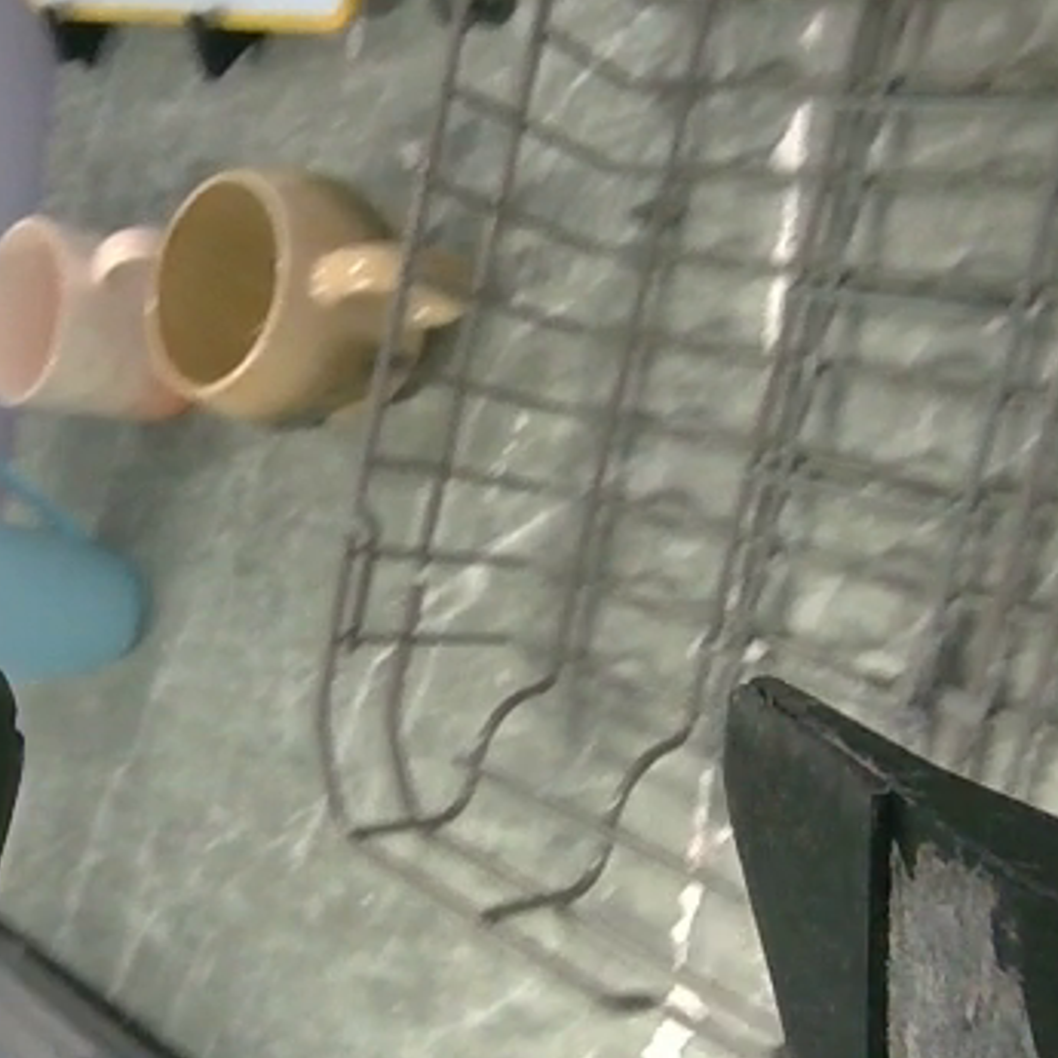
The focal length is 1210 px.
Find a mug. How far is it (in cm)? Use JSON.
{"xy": [225, 299], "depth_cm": 49.9}
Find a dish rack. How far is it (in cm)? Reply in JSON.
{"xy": [906, 363], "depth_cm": 35.8}
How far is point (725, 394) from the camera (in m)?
0.400
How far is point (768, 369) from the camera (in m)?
0.386
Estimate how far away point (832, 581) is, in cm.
37.1
